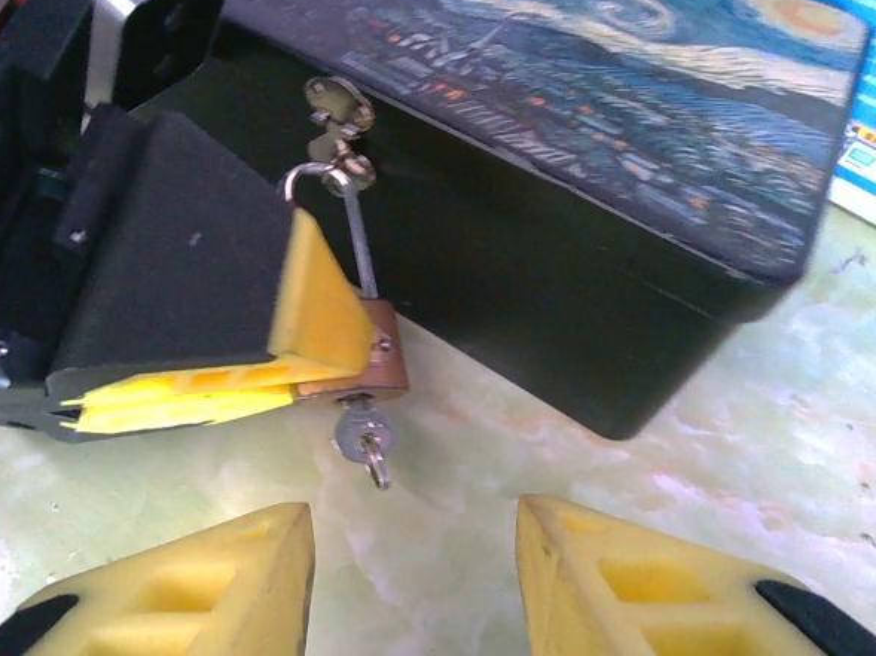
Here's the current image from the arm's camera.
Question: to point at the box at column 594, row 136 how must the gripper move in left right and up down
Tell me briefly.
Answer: Just 4.8 cm to the right and 4.8 cm up.

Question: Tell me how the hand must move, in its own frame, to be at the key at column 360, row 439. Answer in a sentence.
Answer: The gripper should go 1.3 cm to the left, 2.2 cm down and 5.0 cm forward.

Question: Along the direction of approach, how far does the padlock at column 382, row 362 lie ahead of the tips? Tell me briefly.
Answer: Something like 6.0 cm.

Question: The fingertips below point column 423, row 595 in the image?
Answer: No.

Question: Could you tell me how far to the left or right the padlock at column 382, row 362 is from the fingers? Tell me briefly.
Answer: Approximately 0.7 cm to the left.

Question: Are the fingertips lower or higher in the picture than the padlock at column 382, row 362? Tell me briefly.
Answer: The fingertips are lower in the picture.

